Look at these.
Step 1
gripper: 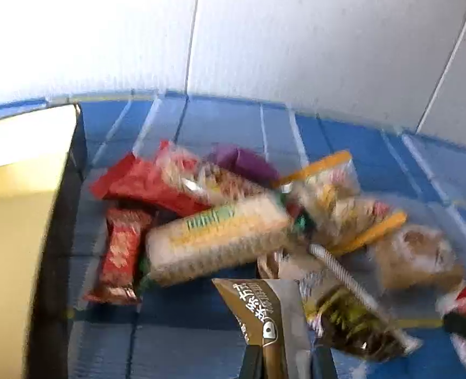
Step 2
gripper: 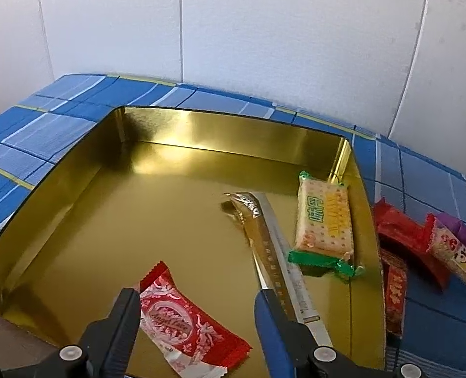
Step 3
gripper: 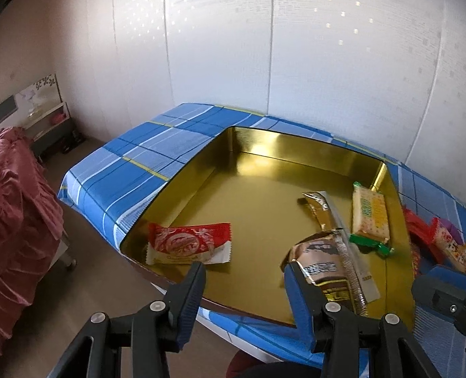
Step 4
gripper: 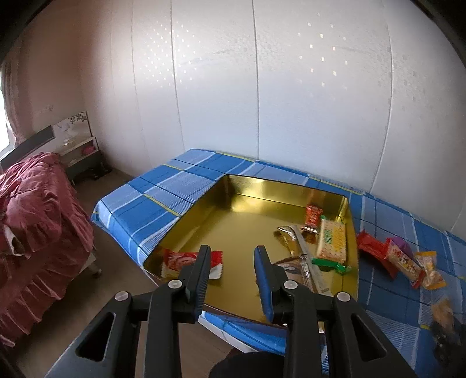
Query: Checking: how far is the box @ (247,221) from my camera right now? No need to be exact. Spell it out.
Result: Fourteen inches.
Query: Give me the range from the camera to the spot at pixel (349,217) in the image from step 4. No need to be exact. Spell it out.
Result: Eleven inches.
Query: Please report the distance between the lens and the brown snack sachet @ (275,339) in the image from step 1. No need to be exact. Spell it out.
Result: Four inches.
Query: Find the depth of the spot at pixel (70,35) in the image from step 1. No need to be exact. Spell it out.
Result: Sixteen inches.
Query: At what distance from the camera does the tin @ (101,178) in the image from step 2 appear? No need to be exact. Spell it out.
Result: Twelve inches.
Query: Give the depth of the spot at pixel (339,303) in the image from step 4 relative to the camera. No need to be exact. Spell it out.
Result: Two inches.
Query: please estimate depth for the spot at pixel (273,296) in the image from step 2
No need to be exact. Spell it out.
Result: Four inches.
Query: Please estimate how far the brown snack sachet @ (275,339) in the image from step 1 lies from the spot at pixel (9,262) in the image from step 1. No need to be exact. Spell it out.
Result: Eight inches.
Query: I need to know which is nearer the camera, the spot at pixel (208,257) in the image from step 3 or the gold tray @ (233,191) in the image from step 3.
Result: The spot at pixel (208,257) in the image from step 3.
